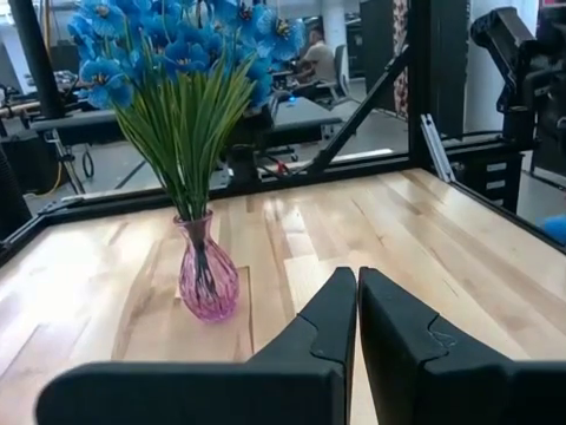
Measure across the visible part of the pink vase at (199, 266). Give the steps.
Actual size ≈ 5.2 cm
Edge pixels: (180, 267), (233, 265)
Size in the image = √((233 - 180)² + (267 - 265)²) = 53 px
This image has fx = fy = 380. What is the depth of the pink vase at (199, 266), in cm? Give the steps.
Distance from the camera = focal length × actual size / size in the image = 380 × 5.2 / 53 = 37.3 cm
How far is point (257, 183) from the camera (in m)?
0.75
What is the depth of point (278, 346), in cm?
6.3
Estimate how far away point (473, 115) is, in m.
4.11
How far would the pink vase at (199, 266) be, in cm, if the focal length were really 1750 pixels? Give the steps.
Distance from the camera = focal length × actual size / size in the image = 1750 × 5.2 / 53 = 171.7 cm
